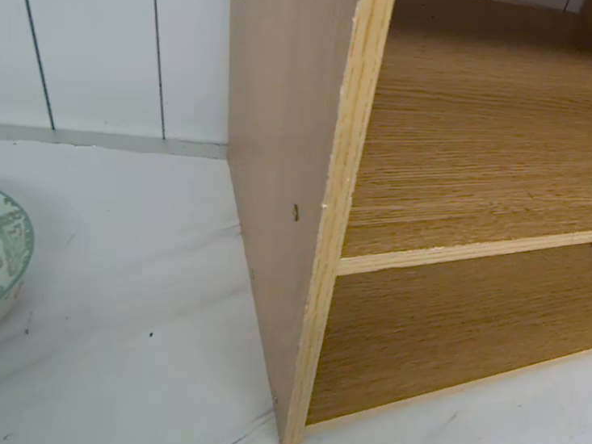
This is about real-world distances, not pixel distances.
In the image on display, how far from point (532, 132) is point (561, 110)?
48 millimetres

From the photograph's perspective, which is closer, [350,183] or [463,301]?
[350,183]

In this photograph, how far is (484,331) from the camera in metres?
0.402

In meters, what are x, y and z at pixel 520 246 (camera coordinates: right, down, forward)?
(0.117, 0.013, 0.272)

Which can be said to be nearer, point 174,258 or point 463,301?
point 463,301

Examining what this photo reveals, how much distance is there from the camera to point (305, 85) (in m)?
0.235

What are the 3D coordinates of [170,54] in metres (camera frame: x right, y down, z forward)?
(-0.092, -0.129, 0.515)

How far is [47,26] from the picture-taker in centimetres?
50.2

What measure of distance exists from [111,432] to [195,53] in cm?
28.2

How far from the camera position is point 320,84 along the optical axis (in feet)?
0.707

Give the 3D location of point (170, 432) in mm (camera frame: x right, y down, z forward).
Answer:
(-67, 117, 374)

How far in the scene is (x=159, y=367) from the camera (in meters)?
0.401

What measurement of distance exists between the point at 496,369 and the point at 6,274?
1.035ft

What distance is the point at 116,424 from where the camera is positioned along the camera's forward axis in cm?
37.7

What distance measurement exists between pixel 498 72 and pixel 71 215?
0.324 meters

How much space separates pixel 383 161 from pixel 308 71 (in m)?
0.079

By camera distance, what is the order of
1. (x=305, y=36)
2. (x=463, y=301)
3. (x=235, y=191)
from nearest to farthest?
(x=305, y=36), (x=463, y=301), (x=235, y=191)

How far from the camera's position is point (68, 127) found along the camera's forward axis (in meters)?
0.559

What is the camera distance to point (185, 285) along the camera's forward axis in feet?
1.453

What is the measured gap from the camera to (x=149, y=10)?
49.0cm

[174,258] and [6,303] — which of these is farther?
[174,258]

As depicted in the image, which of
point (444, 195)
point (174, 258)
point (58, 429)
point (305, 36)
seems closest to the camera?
point (305, 36)

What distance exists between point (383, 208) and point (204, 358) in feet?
0.621
